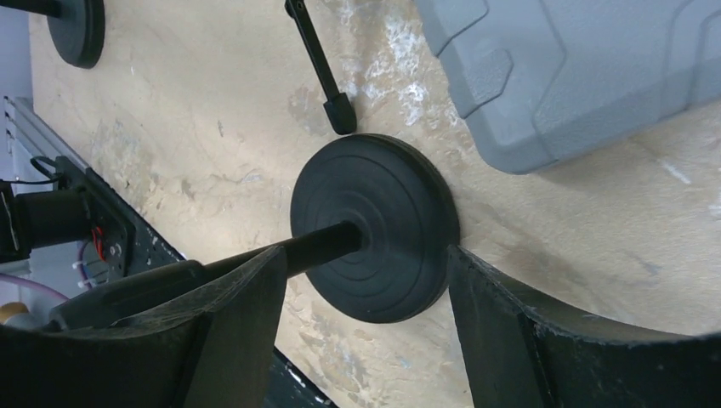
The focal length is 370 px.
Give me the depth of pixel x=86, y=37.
36 centimeters
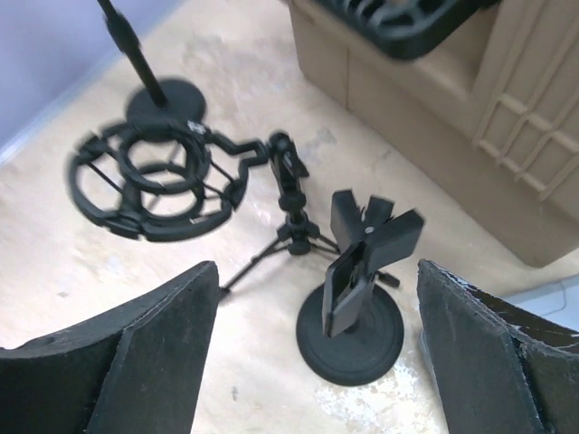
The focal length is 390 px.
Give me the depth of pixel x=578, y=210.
22 centimeters
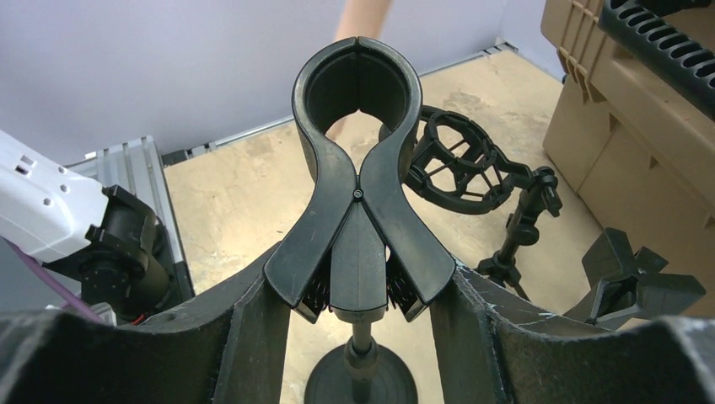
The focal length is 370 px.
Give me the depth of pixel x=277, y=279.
10 centimeters
